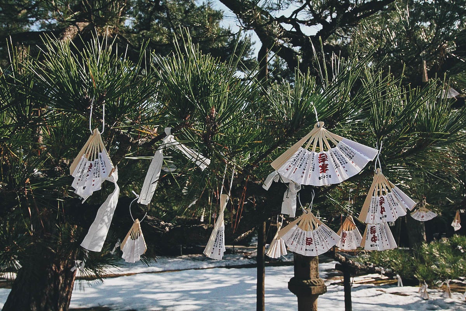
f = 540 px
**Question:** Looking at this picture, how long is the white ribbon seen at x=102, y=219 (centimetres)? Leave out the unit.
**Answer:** 12.8

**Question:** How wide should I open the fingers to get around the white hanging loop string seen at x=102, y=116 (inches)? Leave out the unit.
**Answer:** 0.9

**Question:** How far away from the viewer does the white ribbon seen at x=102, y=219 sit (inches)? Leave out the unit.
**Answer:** 31.9

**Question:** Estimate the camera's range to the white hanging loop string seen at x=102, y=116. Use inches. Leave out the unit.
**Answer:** 31.6

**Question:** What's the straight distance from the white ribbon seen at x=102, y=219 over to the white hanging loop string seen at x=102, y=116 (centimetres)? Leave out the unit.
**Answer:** 15.3

